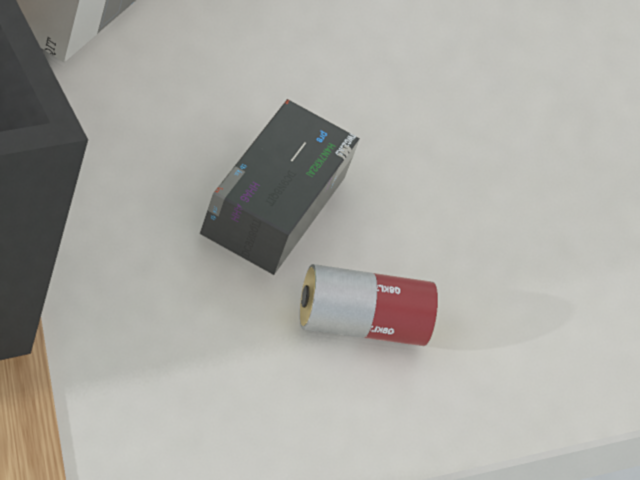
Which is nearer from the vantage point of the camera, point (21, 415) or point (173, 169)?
point (21, 415)

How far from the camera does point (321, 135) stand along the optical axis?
990 mm

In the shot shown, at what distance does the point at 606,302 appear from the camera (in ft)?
3.30

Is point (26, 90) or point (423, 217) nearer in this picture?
point (26, 90)

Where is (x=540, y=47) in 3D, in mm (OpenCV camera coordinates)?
(100, -88, 1100)

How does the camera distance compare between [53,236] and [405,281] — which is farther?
[405,281]

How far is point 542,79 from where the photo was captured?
1.09 m

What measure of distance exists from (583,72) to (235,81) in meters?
0.17

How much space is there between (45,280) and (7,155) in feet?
0.26

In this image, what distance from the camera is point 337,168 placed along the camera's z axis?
3.218 feet

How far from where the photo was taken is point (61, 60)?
3.322 ft

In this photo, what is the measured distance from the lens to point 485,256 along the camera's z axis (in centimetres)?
100.6

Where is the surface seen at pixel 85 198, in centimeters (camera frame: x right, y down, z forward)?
(-9.4, -1.7, 97.1)

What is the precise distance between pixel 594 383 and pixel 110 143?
0.22 metres

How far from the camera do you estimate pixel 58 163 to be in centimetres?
82.6

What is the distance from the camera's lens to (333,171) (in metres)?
0.98

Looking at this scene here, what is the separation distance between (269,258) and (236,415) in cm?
7.5
